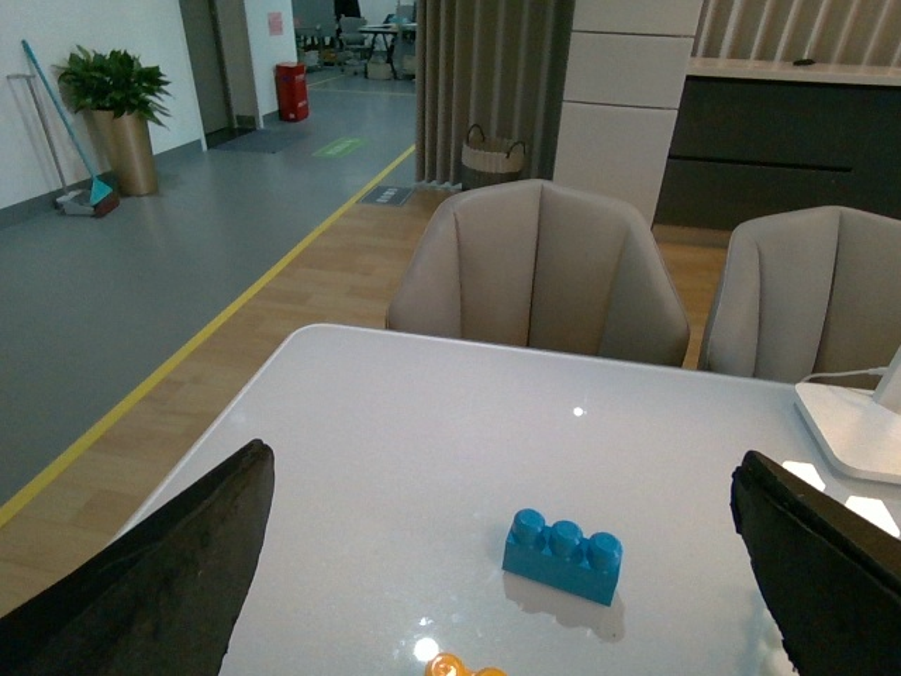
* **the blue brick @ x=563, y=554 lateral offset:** 83 millimeters right
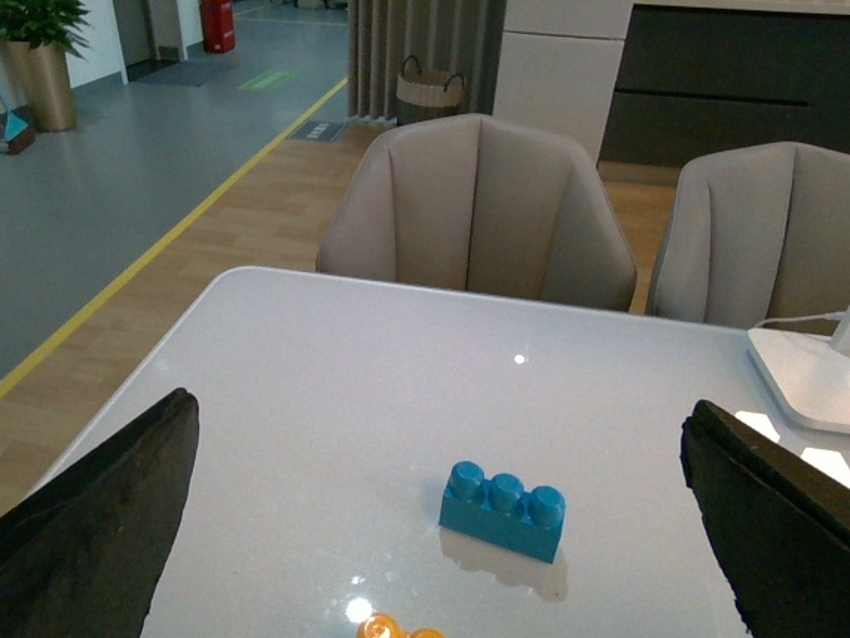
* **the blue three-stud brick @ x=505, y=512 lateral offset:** 84 millimeters right
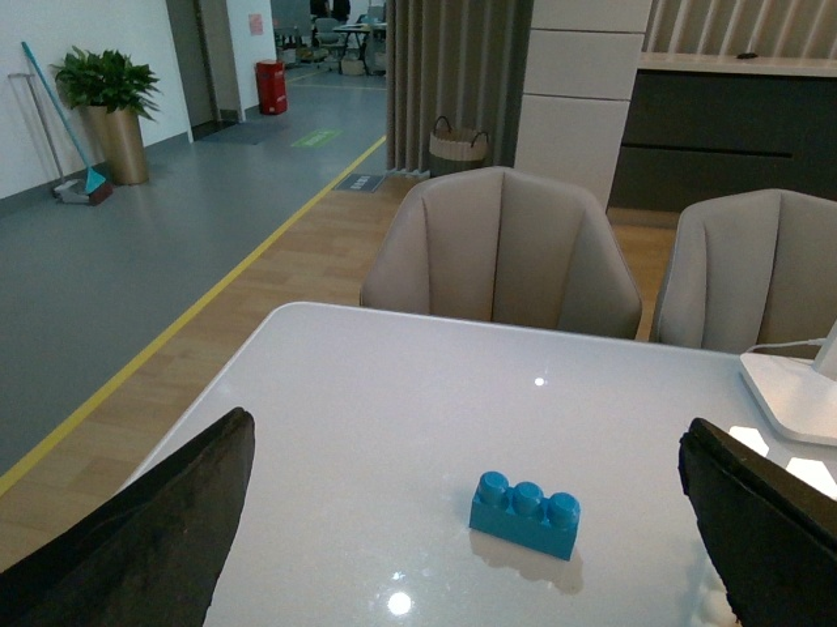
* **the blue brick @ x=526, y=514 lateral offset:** 85 millimeters right
